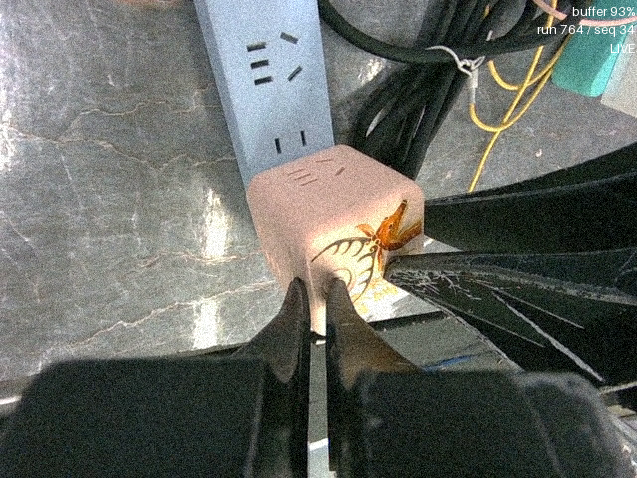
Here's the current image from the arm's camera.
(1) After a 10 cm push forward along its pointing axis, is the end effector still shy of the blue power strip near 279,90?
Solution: nope
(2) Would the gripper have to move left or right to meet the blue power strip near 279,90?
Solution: Left, judging by the image.
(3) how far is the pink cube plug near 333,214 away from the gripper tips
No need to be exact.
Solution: The fingertips are 3 cm from the pink cube plug near 333,214.
